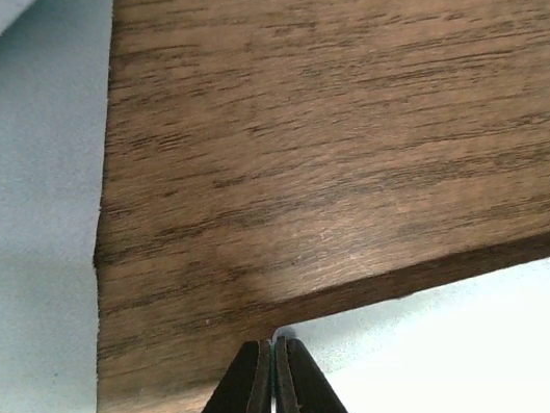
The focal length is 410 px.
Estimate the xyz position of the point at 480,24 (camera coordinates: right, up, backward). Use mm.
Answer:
(45, 39, -89)

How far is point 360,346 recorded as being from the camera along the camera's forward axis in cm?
10.2

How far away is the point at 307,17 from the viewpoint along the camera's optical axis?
0.08 metres

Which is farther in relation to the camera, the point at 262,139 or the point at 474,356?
the point at 474,356

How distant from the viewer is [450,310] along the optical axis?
4.10 inches

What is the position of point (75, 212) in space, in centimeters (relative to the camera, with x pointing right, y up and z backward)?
(-4.0, -0.1, -8.1)

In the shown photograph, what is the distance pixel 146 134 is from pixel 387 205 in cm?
5.6

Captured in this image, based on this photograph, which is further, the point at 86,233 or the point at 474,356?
the point at 474,356

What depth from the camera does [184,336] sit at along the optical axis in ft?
0.31

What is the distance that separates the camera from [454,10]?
8.7 centimetres

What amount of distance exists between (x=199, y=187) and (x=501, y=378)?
99mm

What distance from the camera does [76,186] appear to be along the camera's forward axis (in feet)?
0.26

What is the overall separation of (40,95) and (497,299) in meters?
0.12

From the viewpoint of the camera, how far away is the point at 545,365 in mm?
115

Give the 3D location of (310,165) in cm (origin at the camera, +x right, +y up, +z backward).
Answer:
(0.8, 0.9, -8.9)

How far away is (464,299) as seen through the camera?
10.4cm

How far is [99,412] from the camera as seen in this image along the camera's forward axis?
0.09 meters

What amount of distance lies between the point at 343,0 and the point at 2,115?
69mm

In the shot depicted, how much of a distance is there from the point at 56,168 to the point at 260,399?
58mm

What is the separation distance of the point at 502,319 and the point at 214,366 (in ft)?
0.25

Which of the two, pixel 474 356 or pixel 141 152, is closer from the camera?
pixel 141 152
